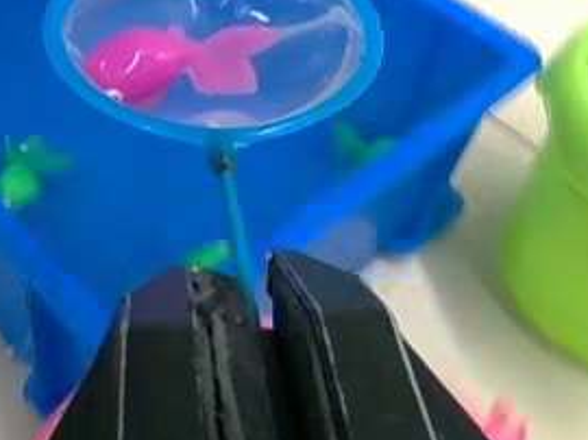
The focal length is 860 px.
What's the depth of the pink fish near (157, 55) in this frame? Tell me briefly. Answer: It's about 18.9 centimetres away.
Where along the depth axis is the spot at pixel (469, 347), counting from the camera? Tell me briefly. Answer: It's roughly 30.4 centimetres from the lens.
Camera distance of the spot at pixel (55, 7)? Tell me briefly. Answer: I'd say 17.7 centimetres.
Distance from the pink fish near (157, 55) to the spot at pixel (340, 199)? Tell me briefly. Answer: Roughly 7.5 centimetres in a straight line.
